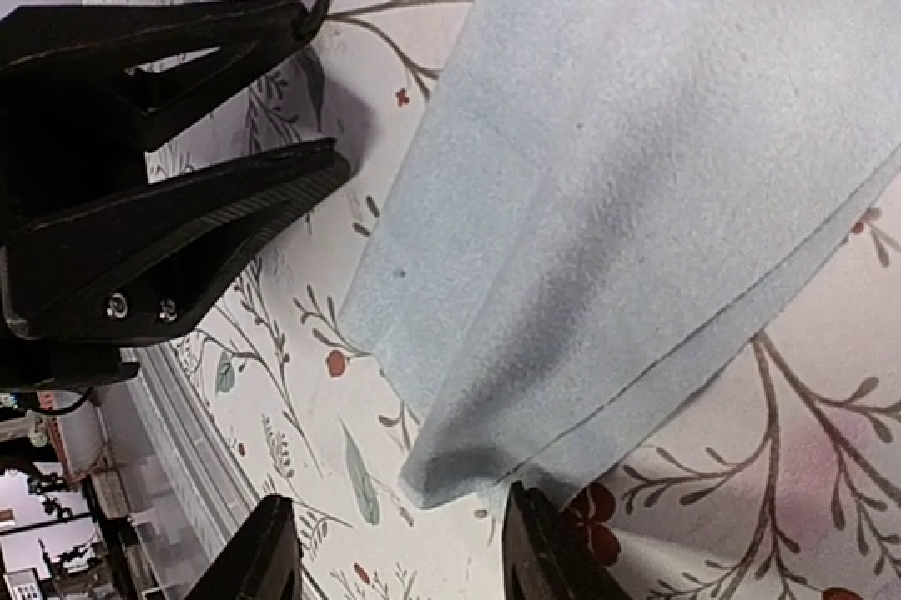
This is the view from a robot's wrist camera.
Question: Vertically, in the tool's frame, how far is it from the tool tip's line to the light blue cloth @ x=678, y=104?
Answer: 7 cm up

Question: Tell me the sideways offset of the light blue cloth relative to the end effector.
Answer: 4 cm right

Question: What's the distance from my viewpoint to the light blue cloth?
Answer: around 7 cm

